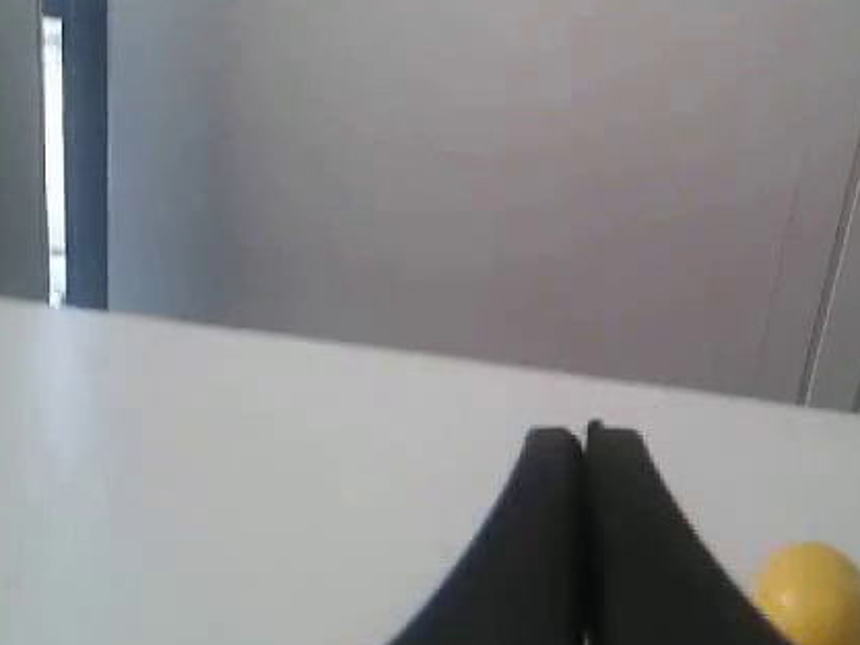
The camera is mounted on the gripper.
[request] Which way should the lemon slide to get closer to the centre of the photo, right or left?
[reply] left
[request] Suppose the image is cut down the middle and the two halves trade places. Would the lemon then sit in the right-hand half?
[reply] no
